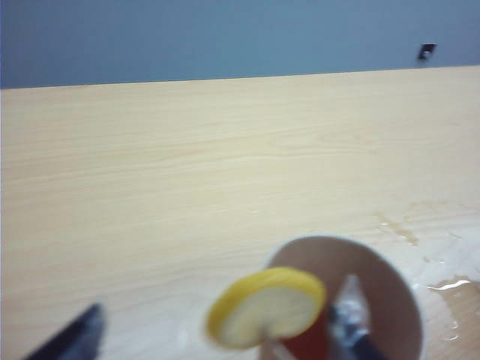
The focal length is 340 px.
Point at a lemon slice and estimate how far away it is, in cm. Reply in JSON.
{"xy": [275, 303], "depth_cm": 13.1}
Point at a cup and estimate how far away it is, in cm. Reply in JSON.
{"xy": [331, 256], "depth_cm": 17.5}
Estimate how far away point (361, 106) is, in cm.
50.9
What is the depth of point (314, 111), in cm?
48.4
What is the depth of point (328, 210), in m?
0.33
